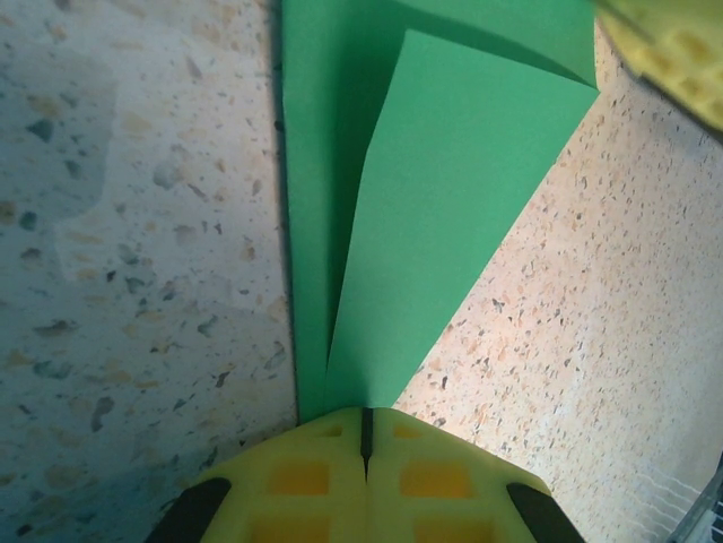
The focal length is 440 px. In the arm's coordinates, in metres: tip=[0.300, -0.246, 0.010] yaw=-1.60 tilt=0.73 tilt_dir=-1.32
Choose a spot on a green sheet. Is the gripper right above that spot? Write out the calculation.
Green sheet: at (490, 91)
Going straight down, the gripper lands at: (359, 426)
Error right in the picture ≈ 0.034 m
Error up in the picture ≈ 0.069 m
Picture right, in the arm's axes = (cos(yaw), sin(yaw)) = (cos(-1.60), sin(-1.60)) = (-0.029, -1.000)
Picture up, in the arm's axes = (-sin(yaw), cos(yaw)) = (1.000, -0.029)
Move = error right × picture right + error up × picture up = 0.034 × (-0.029, -1.000) + 0.069 × (1.000, -0.029) = (0.068, -0.036) m
New position = tip + move = (0.300, -0.246) + (0.068, -0.036) = (0.368, -0.282) m
Length of the move = √(0.068² + (-0.036)²) = 0.077 m
Lined up (within 0.02 m)? 0.077 ≥ 0.02, so no
